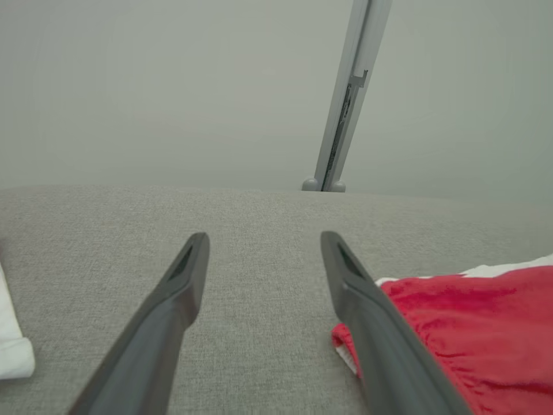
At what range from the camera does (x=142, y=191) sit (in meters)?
0.351

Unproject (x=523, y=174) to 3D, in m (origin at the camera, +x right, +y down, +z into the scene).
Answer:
(0.713, -0.096, 0.808)

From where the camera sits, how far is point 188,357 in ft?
0.547

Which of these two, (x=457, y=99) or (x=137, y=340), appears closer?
(x=137, y=340)

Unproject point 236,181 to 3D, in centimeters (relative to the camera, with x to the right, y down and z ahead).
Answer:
(-10.2, -6.6, 72.2)

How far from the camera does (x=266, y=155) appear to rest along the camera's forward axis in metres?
0.698

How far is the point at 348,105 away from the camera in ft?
2.198

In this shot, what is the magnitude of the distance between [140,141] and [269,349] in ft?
1.960

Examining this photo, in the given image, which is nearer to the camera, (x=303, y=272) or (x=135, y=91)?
(x=303, y=272)

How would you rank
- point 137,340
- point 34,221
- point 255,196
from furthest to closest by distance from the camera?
point 255,196 > point 34,221 > point 137,340

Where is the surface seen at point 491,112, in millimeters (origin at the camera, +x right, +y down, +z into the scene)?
(528, -235, 695)

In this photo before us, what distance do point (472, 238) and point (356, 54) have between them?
1.518 feet

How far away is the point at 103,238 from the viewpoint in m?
0.254

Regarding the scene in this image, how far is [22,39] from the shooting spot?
19.77 inches

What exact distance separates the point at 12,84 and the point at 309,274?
2.270 ft

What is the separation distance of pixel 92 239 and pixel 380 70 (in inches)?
24.74

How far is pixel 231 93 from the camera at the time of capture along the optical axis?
611mm

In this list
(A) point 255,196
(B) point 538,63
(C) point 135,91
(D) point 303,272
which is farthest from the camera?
(B) point 538,63

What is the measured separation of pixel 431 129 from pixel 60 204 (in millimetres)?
764

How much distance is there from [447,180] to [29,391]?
0.909 meters

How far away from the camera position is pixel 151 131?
626mm

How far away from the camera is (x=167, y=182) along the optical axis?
696 mm

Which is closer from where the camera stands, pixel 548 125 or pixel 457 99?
pixel 457 99
